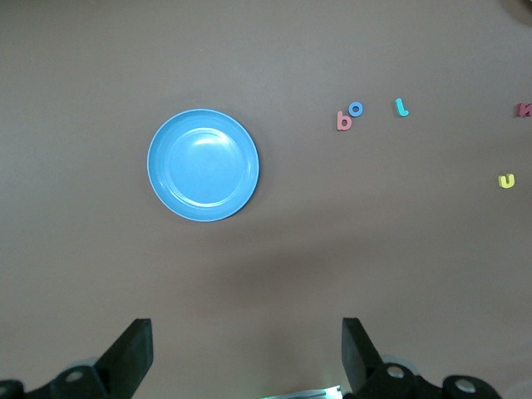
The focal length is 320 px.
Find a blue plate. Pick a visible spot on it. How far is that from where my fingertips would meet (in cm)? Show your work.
Where the fingertips would meet: pixel (248, 324), depth ≈ 16.4 cm
Blue plate: pixel (202, 153), depth ≈ 58.0 cm
Ahead = object depth - fingertip depth = 58.0 - 16.4 = 41.6 cm
Right of the fingertips ≈ -10.9 cm
Down from the fingertips ≈ -15.2 cm
Straight-line distance = √(ahead² + right² + down²) = √(41.6² + (-10.9)² + (-15.2)²) = 45.6 cm
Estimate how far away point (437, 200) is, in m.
0.595
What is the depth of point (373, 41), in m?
0.547
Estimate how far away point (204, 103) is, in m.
0.570
